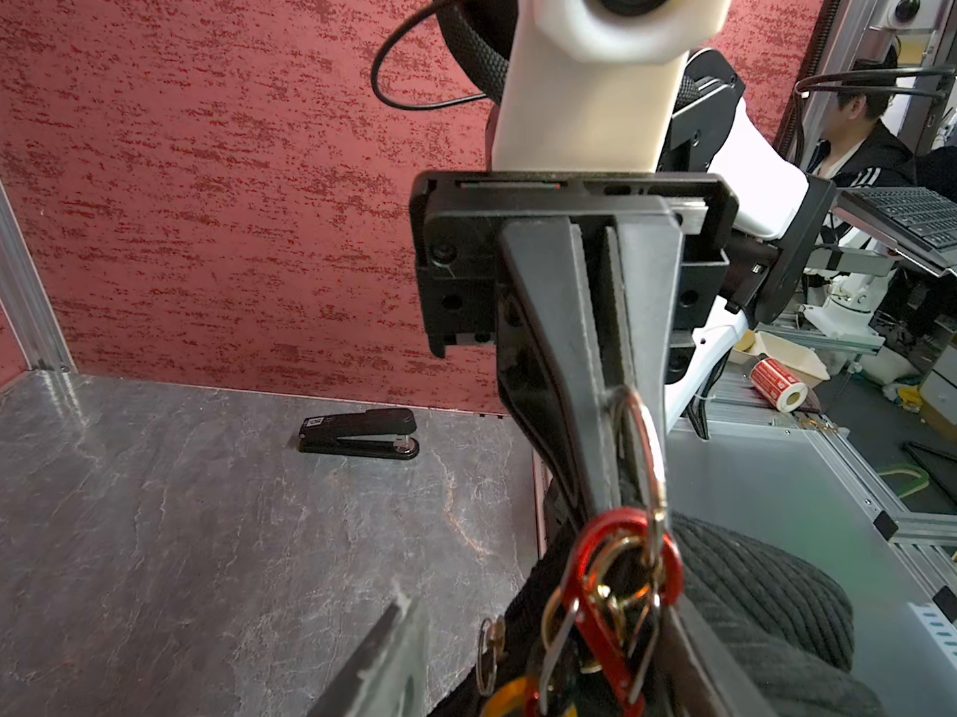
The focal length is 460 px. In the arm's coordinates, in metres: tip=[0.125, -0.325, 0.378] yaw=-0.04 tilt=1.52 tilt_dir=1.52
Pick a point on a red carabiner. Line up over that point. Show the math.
Red carabiner: at (604, 629)
Where the gripper would land: (539, 614)
Gap right in the image ≈ 0.012 m
Gap up in the image ≈ -0.007 m
Image right, in the arm's axes = (cos(yaw), sin(yaw)) = (cos(-0.04), sin(-0.04)) = (0.999, -0.040)
Image up, in the arm's axes = (-sin(yaw), cos(yaw)) = (0.040, 0.999)
Move = gap right × image right + gap up × image up = 0.012 × (0.999, -0.040) + (-0.007) × (0.040, 0.999) = (0.012, -0.007) m
Target = tip + move = (0.125, -0.325) + (0.012, -0.007) = (0.137, -0.332) m
Distance to move = √(0.012² + (-0.007)²) = 0.014 m
Lined up already (within 0.02 m)? 0.014 < 0.02, so yes
